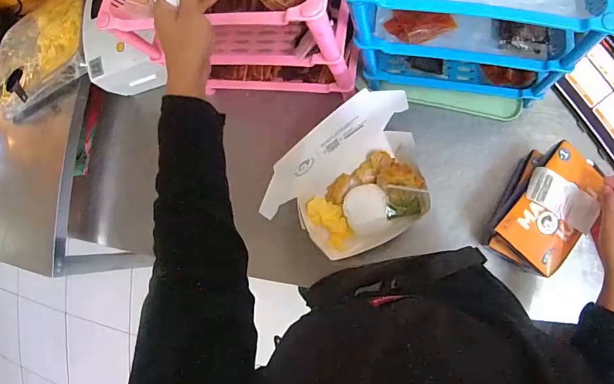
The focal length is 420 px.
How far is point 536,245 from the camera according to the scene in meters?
0.529

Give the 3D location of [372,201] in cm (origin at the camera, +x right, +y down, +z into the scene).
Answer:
(10.3, 1.4, 65.8)

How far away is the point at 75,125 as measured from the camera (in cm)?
77.8

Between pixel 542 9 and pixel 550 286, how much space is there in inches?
18.51

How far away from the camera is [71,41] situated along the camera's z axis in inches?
29.31

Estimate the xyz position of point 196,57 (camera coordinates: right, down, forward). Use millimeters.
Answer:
(-114, -137, 405)

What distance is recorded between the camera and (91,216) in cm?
83.2

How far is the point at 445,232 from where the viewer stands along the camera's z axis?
67.6cm

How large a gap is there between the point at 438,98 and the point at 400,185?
0.567ft

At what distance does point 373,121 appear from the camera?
0.646 meters

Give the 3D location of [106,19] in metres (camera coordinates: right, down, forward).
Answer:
(-0.259, -0.220, 0.463)

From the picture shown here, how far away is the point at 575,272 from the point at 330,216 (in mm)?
453

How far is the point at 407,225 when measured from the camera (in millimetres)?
681

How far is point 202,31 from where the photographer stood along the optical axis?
40.1 cm

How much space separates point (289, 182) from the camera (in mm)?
636
